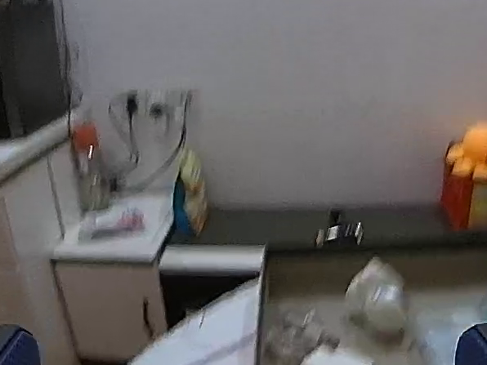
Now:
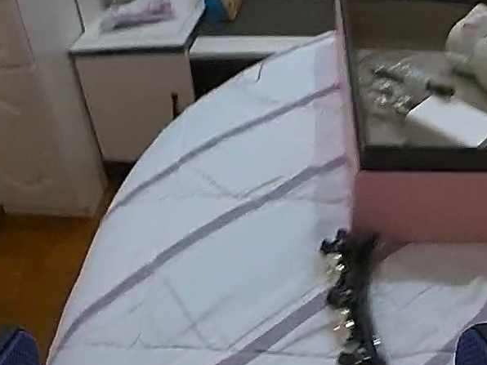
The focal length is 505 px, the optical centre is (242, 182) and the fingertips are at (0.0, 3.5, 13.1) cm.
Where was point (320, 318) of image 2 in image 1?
out of view
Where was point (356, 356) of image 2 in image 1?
out of view
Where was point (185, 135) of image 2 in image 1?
out of view
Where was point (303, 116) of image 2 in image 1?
[229, 361]
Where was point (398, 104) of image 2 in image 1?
[297, 352]
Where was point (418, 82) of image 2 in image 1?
[313, 335]
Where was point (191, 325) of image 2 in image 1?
out of view
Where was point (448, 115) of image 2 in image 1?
[330, 362]
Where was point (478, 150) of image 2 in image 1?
out of view
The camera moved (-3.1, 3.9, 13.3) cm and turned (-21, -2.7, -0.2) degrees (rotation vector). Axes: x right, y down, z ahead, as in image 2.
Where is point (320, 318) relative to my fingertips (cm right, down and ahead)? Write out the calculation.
In image 1: out of view, so can't triangulate
Estimated depth ≈ 21.7 cm
Right of the camera ≈ 3.4 cm
Down from the camera ≈ 6.0 cm
From the fingertips = (right, down, depth) - fingertips = (3.4, 6.0, 21.7) - (0.0, 3.5, 13.1) = (3.4, 2.5, 8.6) cm
Is that point where the fingertips would close? no
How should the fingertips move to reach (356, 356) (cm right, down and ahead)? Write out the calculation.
In image 1: out of view, so can't triangulate
Estimated depth ≈ 19.3 cm
Right of the camera ≈ 4.6 cm
Down from the camera ≈ 7.1 cm
From the fingertips = (right, down, depth) - fingertips = (4.6, 7.1, 19.3) - (0.0, 3.5, 13.1) = (4.6, 3.6, 6.2) cm
Is that point where the fingertips would close? no
